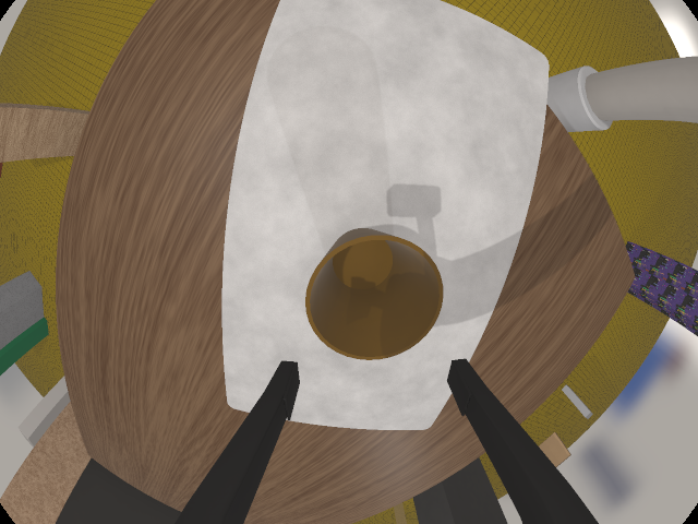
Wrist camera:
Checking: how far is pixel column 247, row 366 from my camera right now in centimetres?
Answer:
29.2
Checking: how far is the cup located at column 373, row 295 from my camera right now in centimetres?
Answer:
25.0
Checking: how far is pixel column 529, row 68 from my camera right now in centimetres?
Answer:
19.4
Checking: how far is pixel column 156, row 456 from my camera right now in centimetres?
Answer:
38.6
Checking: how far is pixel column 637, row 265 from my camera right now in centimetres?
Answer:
105.7
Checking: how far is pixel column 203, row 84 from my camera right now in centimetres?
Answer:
19.2
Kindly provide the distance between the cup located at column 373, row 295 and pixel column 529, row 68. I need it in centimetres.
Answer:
31.9
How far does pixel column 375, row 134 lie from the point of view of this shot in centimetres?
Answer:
22.0
